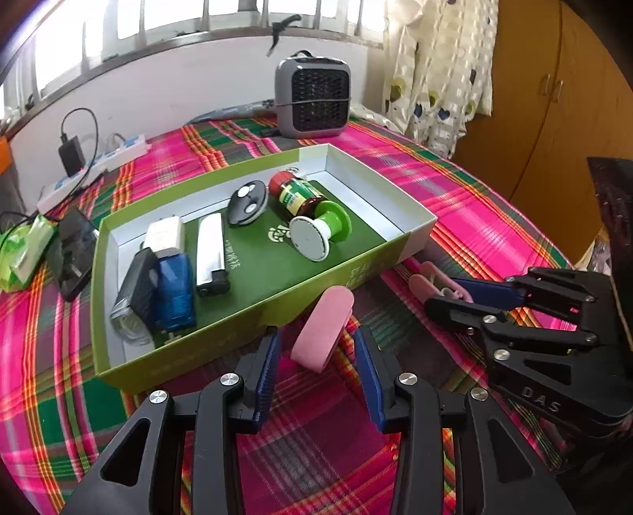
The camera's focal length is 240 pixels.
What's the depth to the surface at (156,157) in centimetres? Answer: 30.1cm.
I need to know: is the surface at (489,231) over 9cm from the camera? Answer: Yep.
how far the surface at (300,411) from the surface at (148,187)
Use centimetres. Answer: 28.7cm.
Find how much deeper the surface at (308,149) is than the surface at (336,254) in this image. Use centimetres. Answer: 4.9cm.
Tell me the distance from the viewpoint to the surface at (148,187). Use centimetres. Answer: 23.3cm.
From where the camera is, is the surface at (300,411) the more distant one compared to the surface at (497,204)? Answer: Nope.
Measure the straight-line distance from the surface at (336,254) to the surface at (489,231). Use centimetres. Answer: 19.0cm.
